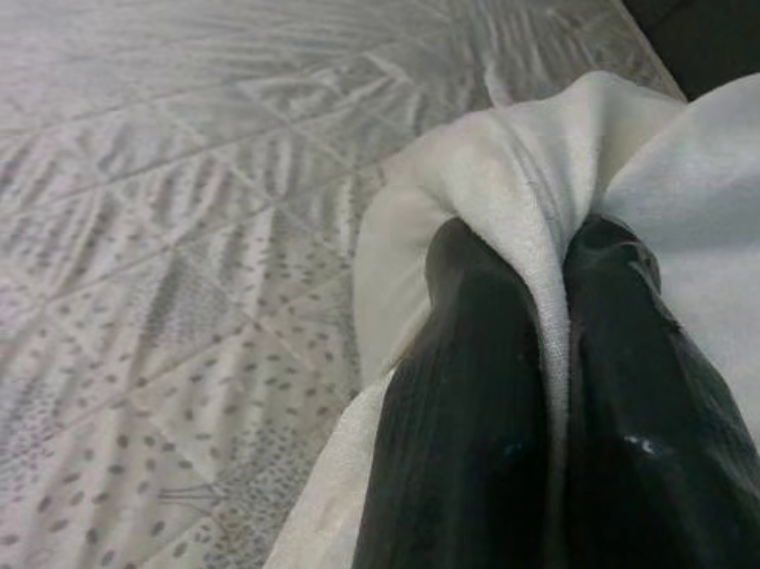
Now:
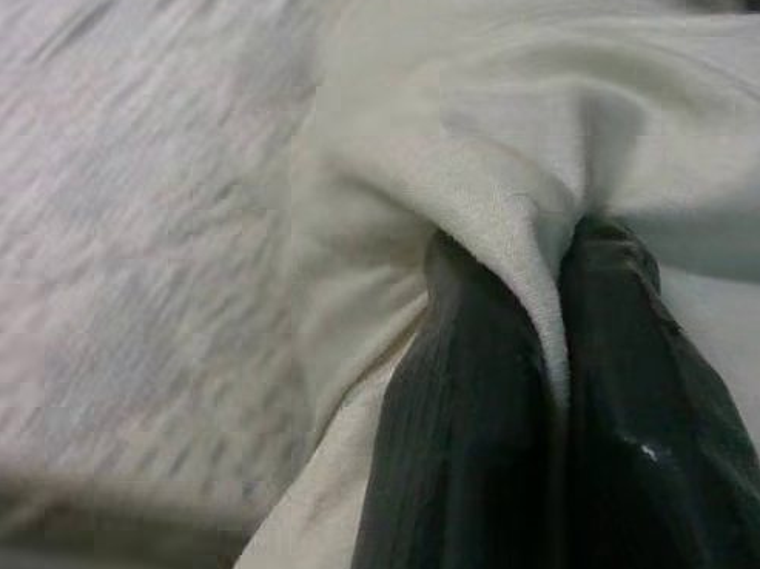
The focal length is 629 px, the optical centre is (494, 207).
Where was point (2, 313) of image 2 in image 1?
out of view
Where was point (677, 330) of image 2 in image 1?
on the gripper
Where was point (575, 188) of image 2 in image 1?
moved
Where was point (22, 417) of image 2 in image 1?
out of view
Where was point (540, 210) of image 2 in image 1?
moved
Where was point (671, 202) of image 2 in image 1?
moved
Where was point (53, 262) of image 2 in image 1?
out of view
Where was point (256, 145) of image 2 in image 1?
hidden
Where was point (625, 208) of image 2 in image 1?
moved
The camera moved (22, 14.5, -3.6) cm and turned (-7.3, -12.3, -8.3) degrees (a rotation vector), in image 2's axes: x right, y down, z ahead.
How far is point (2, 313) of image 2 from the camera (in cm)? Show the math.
In image 1: out of view, so can't triangulate
Depth ≈ 39.4 cm
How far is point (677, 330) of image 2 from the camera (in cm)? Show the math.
In image 1: it moves with the camera, so can't triangulate
Depth ≈ 6.8 cm
